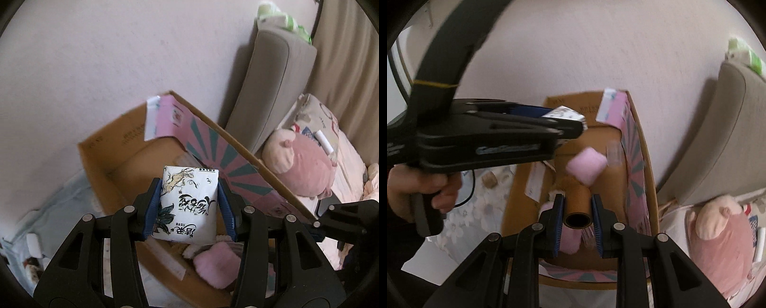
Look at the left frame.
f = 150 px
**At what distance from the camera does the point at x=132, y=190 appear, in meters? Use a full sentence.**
Seen from the camera, the point at x=132, y=190 lies at a depth of 0.226 m.

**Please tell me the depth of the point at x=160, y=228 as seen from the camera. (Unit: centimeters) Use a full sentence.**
The distance between the lens and the point at x=160, y=228 is 9.5 cm.

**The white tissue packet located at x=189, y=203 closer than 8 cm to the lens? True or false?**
False.

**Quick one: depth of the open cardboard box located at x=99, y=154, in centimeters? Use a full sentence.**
The open cardboard box located at x=99, y=154 lies at roughly 20.7 cm from the camera.

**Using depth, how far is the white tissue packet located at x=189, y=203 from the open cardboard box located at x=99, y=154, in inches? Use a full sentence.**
The distance from the white tissue packet located at x=189, y=203 to the open cardboard box located at x=99, y=154 is 7.3 in.

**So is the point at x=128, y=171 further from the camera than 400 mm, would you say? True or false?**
False.

